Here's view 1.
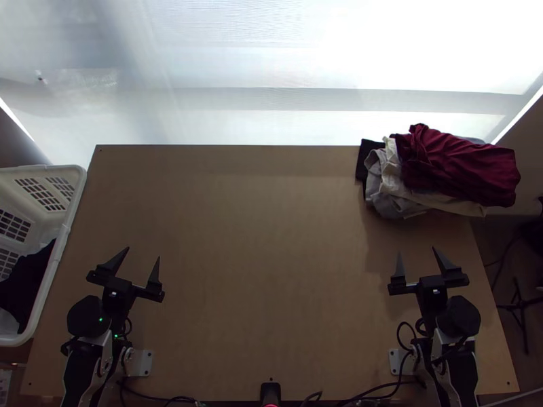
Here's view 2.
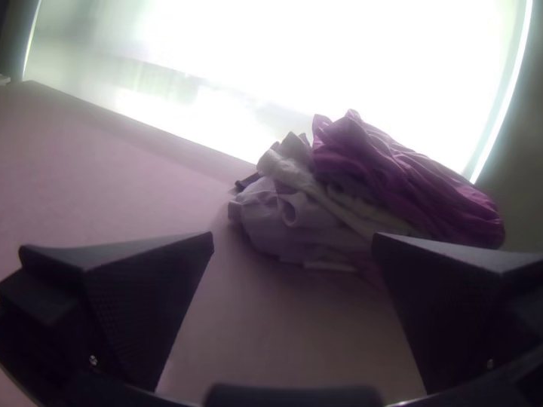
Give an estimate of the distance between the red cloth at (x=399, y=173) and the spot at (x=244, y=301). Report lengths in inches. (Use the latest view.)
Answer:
The 3D distance between the red cloth at (x=399, y=173) and the spot at (x=244, y=301) comes to 9.0 inches.
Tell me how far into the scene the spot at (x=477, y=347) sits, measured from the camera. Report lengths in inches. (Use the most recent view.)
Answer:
The distance from the camera to the spot at (x=477, y=347) comes out to 1.6 inches.
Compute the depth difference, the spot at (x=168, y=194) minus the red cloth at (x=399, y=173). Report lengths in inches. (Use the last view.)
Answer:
The spot at (x=168, y=194) is farther from the camera than the red cloth at (x=399, y=173) by 2.7 inches.
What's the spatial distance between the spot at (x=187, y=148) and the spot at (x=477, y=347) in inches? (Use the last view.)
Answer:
distance from the spot at (x=187, y=148) to the spot at (x=477, y=347) is roughly 21.6 inches
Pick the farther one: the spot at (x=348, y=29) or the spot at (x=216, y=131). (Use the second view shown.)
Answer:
When the spot at (x=348, y=29) and the spot at (x=216, y=131) are compared by camera distance, the farther is the spot at (x=216, y=131).
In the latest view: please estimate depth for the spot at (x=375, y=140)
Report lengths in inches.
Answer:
Along the camera's viewing axis, the spot at (x=375, y=140) is 12.2 inches out.
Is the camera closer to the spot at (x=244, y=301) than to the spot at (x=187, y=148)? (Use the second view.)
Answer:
Yes
